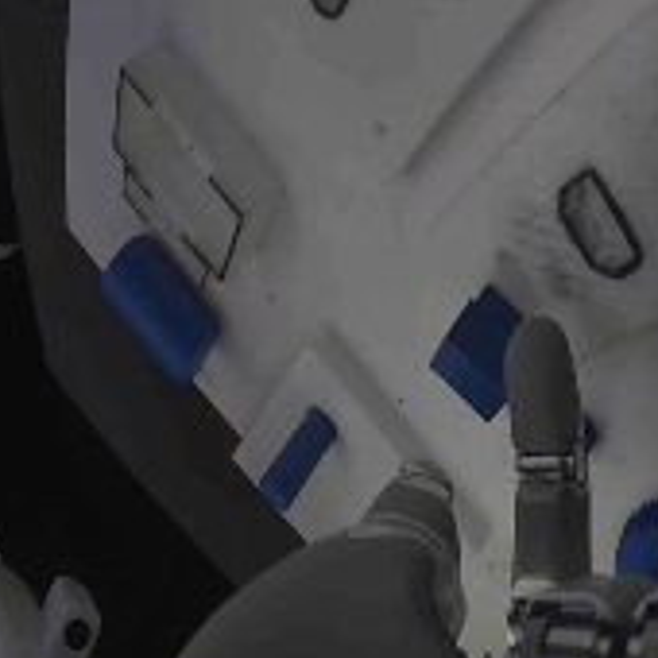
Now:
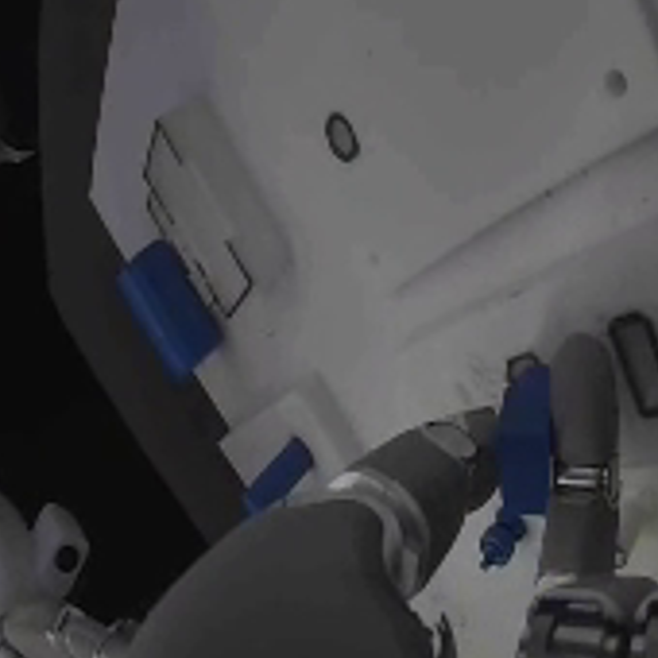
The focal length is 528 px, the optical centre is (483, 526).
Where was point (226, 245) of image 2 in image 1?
[209, 184]
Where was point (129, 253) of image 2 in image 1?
[109, 259]
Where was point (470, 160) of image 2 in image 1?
out of view
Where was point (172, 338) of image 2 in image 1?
[165, 334]
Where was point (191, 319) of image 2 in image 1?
[184, 312]
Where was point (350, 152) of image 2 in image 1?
[338, 5]
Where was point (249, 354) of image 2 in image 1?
[251, 334]
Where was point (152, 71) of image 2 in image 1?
[113, 41]
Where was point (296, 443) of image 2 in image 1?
[312, 414]
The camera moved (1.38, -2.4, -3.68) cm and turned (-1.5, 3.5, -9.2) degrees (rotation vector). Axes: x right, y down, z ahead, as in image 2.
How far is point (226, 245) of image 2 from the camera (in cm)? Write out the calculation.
Match in image 1: (209, 184)
Lens distortion: too large to triangulate
Depth by eye ≈ 18.0 cm
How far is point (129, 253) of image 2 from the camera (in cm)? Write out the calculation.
Match in image 1: (109, 259)
Lens distortion: too large to triangulate
Depth by eye ≈ 28.2 cm
